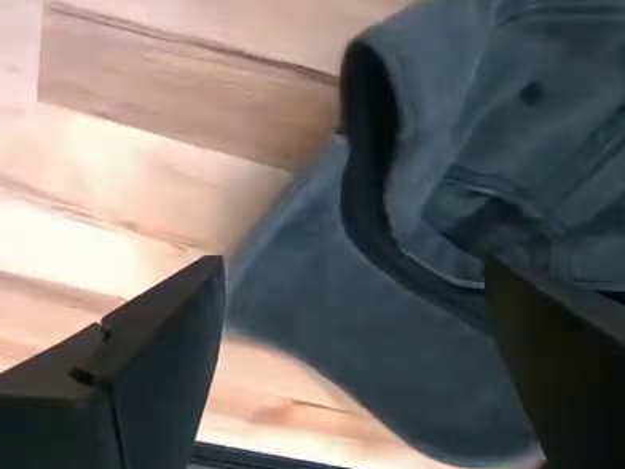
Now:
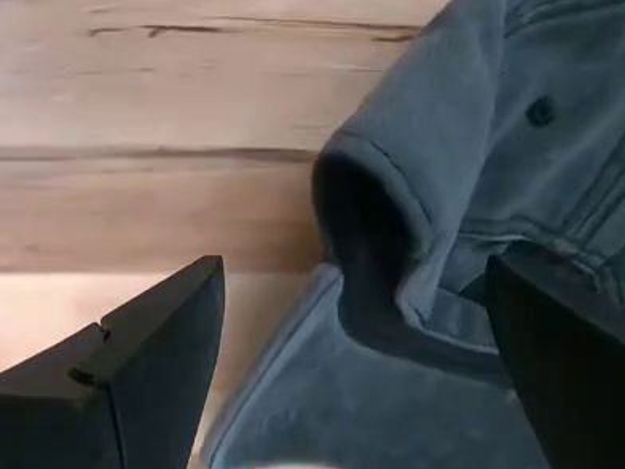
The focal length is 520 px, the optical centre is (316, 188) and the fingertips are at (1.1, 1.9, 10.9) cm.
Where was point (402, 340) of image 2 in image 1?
[384, 252]
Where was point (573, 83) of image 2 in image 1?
[561, 73]
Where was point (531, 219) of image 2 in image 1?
[510, 181]
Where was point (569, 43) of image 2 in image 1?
[562, 39]
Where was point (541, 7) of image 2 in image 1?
[542, 2]
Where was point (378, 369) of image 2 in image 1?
[361, 272]
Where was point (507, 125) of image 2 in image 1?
[502, 97]
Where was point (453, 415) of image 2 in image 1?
[414, 336]
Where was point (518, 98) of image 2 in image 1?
[513, 76]
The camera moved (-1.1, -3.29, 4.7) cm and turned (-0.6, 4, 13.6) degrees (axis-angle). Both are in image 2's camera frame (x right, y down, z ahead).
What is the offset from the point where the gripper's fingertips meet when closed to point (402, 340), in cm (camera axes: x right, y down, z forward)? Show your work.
Same point in image 1: (384, 252)
Lens distortion: small
Corrected for the turn = (384, 252) rotated by (0.6, -4, -13.6) degrees = (360, 233)
Disparity in y = 233 - 340 = -107 px
Pixels from centre = 233 - 188 = 45 px
Depth = (focal length · move down - pixels from centre · move ahead) / disparity = (520 · (-3.29) - 45 · 4.7) / (-107) = (-1710.8 - 211.5) / (-107) = -1922.3 / (-107) = 18.0 cm
Right of the camera = (x - centre x) · depth / focal length = (402 - 316) · 18.0 / 520 = 3.0 cm
Down from the camera = (y - centre y) · depth / focal length = (340 - 188) · 18.0 / 520 = 5.3 cm
From the fingertips = (right, down, depth) - fingertips = (3.0, 5.3, 18.0) - (1.1, 1.9, 10.9) = (1.9, 3.4, 7.1) cm
Between the fingers? no
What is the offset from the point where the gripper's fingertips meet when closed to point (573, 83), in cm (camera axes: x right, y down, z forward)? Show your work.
Same point in image 1: (561, 73)
Lens distortion: small
Corrected for the turn = (561, 73) rotated by (0.6, -4, -13.6) degrees = (486, 22)
Disparity in x = 486 - 573 = -87 px
Pixels from centre = 486 - 316 = 170 px
Depth = (focal length · move right - pixels from centre · move ahead) / disparity = (520 · (-1.1) - 170 · 4.7) / (-87) = (-572 - 799) / (-87) = -1371 / (-87) = 15.8 cm
Right of the camera = (x - centre x) · depth / focal length = (573 - 316) · 15.8 / 520 = 7.8 cm
Down from the camera = (y - centre y) · depth / focal length = (83 - 188) · 15.8 / 520 = -3.2 cm
From the fingertips = (right, down, depth) - fingertips = (7.8, -3.2, 15.8) - (1.1, 1.9, 10.9) = (6.7, -5.1, 4.9) cm
Between the fingers? no
